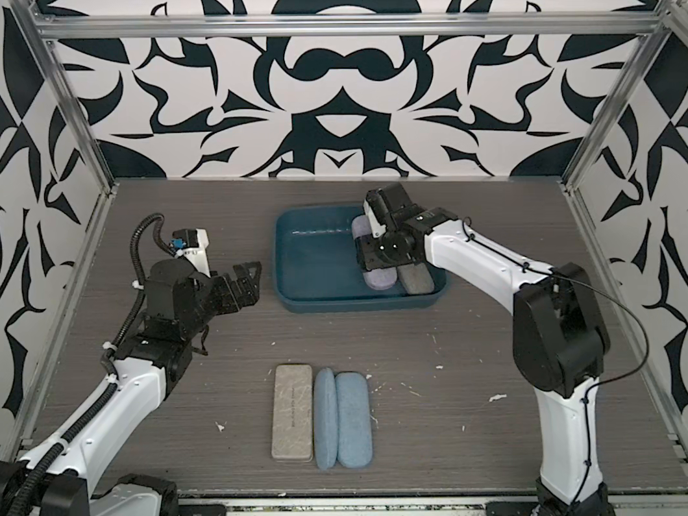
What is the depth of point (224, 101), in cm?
110.1
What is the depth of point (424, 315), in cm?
100.1
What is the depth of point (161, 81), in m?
1.056
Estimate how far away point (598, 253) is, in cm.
116.1
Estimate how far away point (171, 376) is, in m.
0.619
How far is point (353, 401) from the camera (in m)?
0.849
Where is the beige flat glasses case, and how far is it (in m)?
(292, 412), 0.839 m
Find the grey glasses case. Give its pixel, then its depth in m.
(416, 278), 1.014 m
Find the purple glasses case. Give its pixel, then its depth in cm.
(378, 279), 95.0 cm
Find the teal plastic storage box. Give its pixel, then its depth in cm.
(317, 268), 104.2 cm
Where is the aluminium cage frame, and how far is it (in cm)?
(434, 19), 97.3 cm
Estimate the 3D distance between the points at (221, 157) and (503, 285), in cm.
82.3
